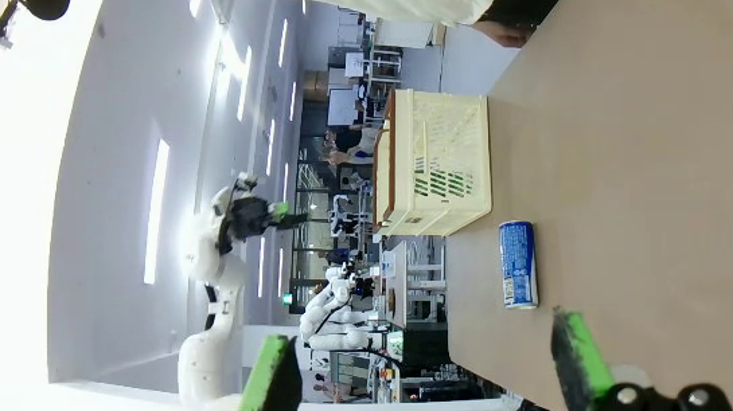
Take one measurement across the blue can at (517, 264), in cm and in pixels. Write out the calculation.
Actual size ≈ 13.3 cm
Endpoints: (515, 221), (520, 307)
Size in the image = √((520 - 515)² + (307 - 221)²) = 86 px
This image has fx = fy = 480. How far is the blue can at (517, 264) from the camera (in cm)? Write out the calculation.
Distance = focal length · actual size / size in the image = 480 · 13.3 / 86 = 74.2 cm
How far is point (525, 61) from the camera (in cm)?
81.5
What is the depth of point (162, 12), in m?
2.71
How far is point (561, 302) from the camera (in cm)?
65.1
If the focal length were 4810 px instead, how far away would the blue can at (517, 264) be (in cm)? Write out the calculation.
Distance = focal length · actual size / size in the image = 4810 · 13.3 / 86 = 743.9 cm
